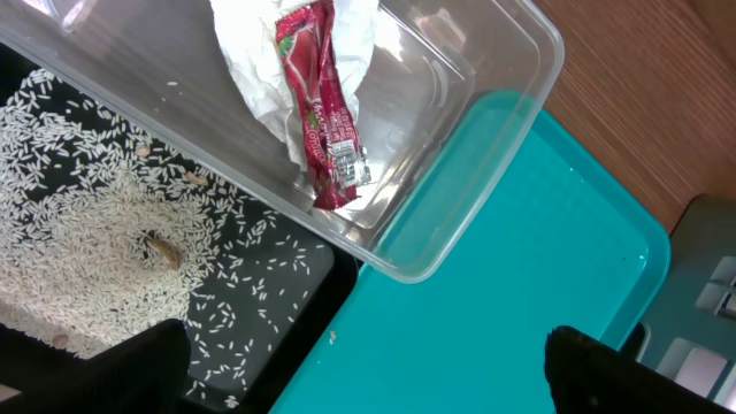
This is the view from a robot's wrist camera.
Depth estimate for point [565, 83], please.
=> 14.3 inches
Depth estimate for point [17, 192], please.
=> 9.7 inches
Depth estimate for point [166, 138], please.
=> 7.6 inches
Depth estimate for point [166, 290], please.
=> 11.0 inches
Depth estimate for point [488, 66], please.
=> 11.9 inches
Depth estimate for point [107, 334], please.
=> 10.7 inches
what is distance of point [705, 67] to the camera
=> 16.2 inches
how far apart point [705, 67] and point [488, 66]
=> 11.9 inches
